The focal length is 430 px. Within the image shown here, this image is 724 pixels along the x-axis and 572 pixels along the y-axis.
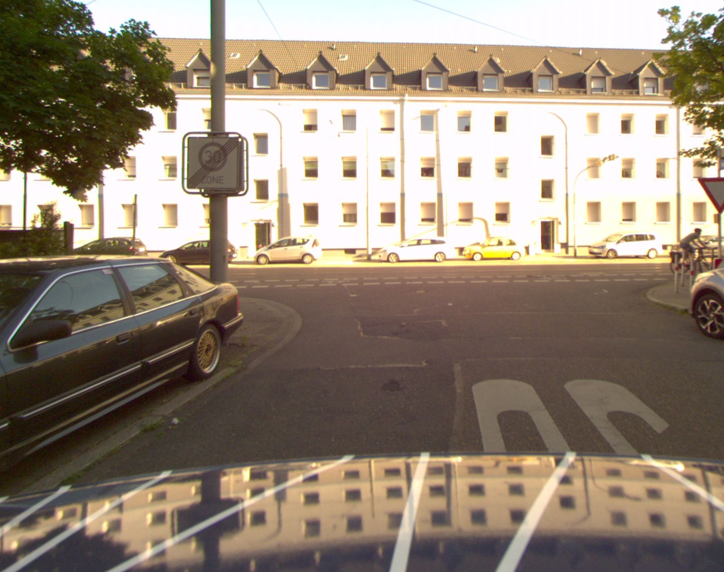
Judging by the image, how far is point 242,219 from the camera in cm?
2926

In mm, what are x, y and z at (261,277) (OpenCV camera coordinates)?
(-3757, -402, 17784)

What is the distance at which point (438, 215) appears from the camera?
28570mm

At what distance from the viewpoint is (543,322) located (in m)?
7.71

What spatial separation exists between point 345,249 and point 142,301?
24.6 m

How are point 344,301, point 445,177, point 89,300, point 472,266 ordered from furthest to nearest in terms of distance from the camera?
point 445,177
point 472,266
point 344,301
point 89,300

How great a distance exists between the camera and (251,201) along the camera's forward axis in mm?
29097

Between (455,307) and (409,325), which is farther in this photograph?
(455,307)

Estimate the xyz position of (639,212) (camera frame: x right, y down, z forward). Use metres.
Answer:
(19.32, -5.03, 27.02)

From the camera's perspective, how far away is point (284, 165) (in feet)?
93.6

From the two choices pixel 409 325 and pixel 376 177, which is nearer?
pixel 409 325

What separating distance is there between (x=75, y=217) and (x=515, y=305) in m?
30.1

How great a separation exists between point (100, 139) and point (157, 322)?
409cm

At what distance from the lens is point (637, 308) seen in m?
8.99

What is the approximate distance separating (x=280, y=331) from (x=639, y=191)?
2869 centimetres

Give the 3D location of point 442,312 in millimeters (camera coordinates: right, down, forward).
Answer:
(1736, 549, 8938)

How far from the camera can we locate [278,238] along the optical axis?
29.2 metres

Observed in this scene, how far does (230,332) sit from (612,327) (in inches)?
247

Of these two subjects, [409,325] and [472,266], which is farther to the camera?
[472,266]

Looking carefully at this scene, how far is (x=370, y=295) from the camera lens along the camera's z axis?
39.3 ft

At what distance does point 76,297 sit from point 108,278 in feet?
1.77

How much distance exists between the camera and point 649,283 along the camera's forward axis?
12.9m

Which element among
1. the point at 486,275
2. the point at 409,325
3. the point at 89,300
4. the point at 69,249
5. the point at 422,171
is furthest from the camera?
the point at 422,171
